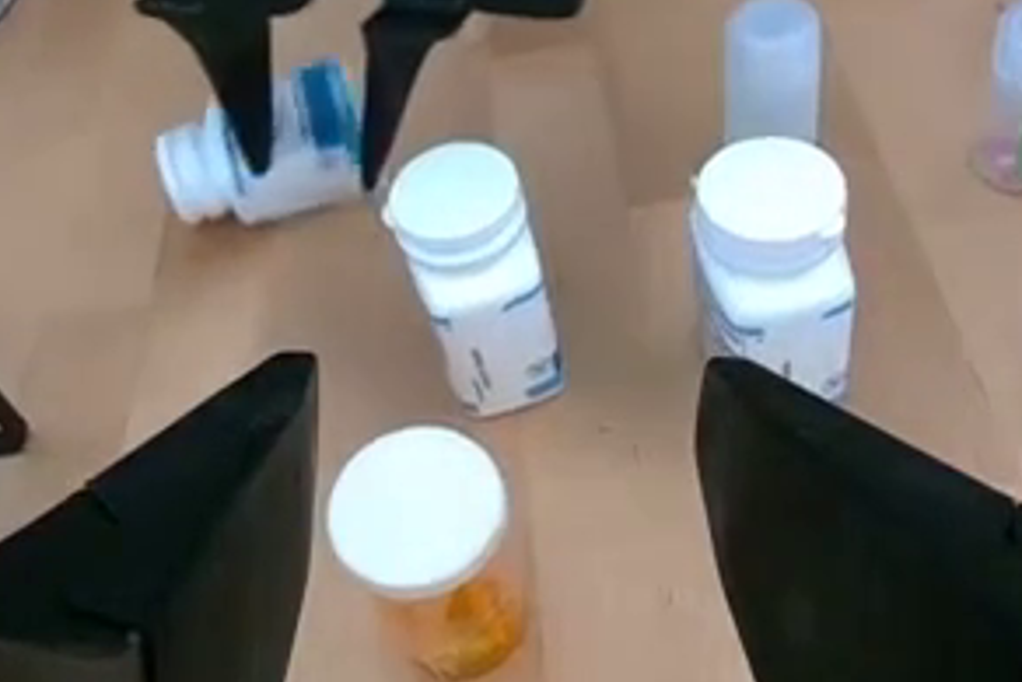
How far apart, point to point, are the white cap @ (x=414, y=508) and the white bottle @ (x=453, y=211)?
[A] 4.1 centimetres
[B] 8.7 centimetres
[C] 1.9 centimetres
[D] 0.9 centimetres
[B] 8.7 centimetres
